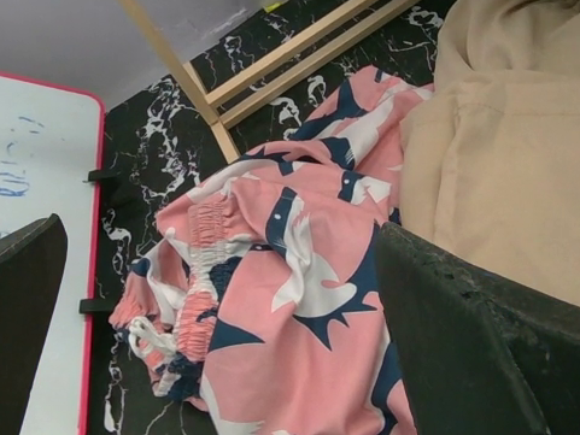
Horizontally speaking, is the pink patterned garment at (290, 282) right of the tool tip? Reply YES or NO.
YES

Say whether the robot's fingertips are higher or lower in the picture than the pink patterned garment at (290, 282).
higher

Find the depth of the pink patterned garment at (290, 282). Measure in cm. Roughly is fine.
~35 centimetres

